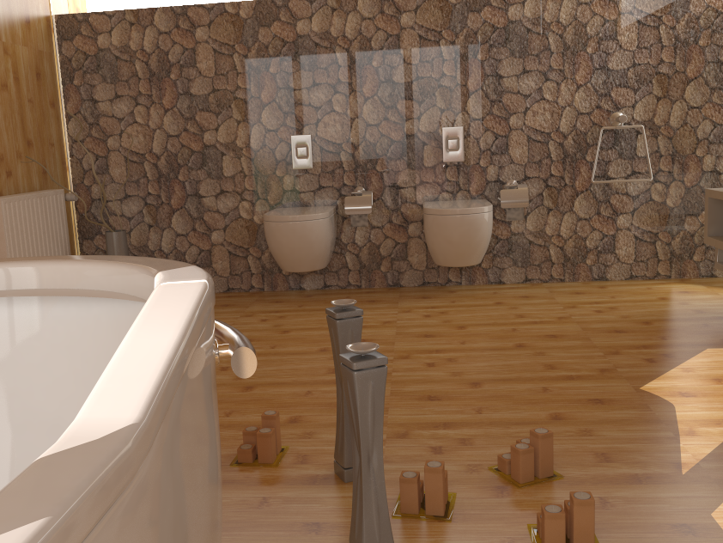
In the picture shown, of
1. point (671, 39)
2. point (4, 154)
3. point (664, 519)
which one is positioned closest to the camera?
point (664, 519)

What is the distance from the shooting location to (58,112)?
4.50 metres

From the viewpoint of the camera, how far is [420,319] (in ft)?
12.4

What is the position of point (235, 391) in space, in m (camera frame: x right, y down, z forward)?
(-0.46, 0.44, 2.79)

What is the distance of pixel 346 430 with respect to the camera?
78.8 inches

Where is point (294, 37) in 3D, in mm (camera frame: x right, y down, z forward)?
(-384, -1347, 4363)

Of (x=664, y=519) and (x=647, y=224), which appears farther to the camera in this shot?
(x=647, y=224)

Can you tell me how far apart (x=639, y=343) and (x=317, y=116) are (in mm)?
2224

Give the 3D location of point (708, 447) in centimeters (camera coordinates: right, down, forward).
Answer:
(96, 49, 215)

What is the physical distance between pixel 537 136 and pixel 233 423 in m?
2.68

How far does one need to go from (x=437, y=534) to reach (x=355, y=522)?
24 cm

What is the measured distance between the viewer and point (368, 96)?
173 inches

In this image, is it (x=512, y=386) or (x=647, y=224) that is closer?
(x=512, y=386)

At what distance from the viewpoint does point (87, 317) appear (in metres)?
1.42

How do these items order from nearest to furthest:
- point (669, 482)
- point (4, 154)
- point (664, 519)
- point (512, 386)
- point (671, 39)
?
1. point (664, 519)
2. point (669, 482)
3. point (512, 386)
4. point (4, 154)
5. point (671, 39)

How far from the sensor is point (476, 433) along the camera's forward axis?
2311 millimetres

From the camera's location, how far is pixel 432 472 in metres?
1.80

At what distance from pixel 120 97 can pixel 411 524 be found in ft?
11.5

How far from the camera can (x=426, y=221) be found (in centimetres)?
409

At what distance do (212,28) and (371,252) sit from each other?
160cm

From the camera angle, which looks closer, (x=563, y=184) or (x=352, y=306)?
(x=352, y=306)

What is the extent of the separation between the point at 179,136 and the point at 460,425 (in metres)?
2.85

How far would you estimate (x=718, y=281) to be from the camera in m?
4.36
